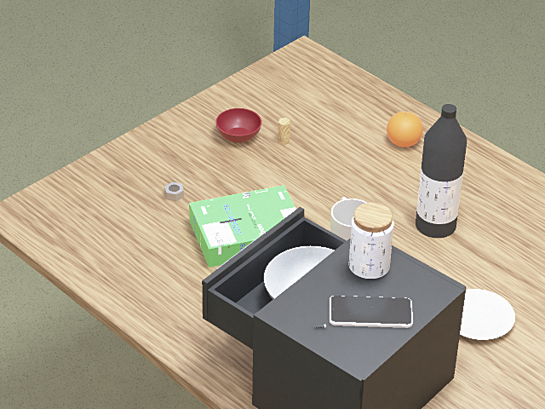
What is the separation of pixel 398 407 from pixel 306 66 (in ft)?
3.891

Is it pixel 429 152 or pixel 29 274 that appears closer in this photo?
pixel 429 152

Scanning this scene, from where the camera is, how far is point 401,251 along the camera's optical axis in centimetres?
288.5

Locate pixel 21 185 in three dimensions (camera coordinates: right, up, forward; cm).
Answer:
(-77.2, 5.9, 474.0)

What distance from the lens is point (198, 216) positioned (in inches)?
127.27

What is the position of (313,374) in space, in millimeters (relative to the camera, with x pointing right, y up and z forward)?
(73, -300, 2715)

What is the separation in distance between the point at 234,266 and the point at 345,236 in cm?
37.4

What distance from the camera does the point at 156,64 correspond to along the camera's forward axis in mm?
5246

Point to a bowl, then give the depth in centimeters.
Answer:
(238,124), 355.2 centimeters

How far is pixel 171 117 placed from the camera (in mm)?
3583

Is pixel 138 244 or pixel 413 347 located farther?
pixel 138 244

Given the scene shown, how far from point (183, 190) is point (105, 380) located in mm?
956

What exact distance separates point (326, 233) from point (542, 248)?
0.548 meters

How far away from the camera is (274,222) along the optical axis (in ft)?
10.573

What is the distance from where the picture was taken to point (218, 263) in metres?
3.191

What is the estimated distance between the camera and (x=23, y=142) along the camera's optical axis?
4.902 meters

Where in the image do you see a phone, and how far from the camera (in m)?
[370,311], 2.750 m

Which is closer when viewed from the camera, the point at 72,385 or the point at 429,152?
the point at 429,152

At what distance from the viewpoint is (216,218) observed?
3230mm
